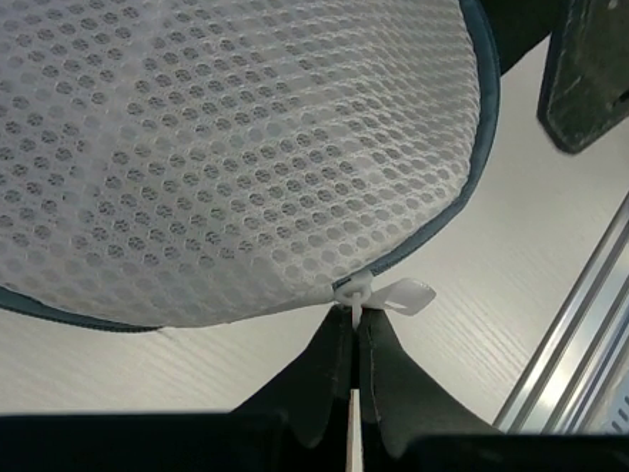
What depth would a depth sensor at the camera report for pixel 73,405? 242 mm
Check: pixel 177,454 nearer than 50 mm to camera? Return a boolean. True
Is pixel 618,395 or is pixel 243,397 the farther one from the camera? Pixel 618,395
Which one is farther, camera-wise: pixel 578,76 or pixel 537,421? Pixel 537,421
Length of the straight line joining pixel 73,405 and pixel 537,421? 295 mm
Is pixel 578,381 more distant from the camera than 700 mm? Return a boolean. False
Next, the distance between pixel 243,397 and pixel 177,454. 256 mm
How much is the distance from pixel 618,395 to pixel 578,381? 51 mm
